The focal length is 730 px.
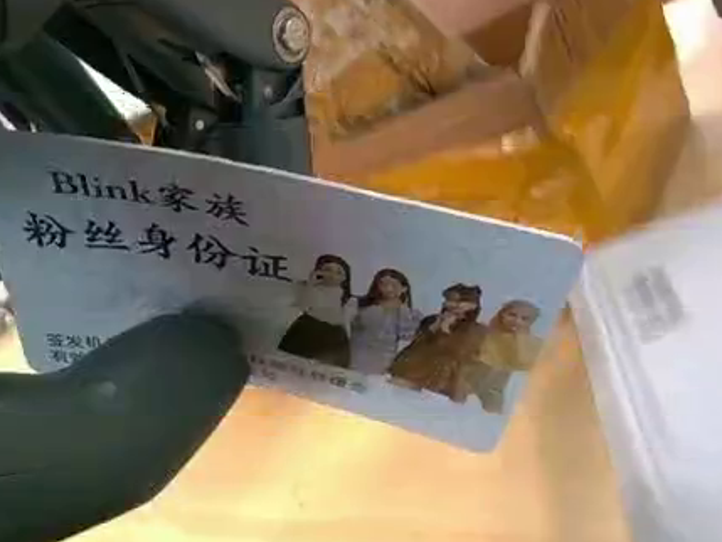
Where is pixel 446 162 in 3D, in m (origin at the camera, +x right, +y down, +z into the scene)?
(0.026, -0.034, 0.234)

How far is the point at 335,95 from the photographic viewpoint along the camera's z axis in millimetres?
230

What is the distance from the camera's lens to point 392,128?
0.235 metres

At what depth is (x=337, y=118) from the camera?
0.237 m

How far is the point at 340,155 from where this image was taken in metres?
0.246

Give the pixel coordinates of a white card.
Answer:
(275,288)

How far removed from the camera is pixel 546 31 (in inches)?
8.68

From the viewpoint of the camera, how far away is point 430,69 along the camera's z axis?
0.224 metres

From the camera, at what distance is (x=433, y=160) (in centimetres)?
23.5

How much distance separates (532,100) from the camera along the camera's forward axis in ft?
0.696
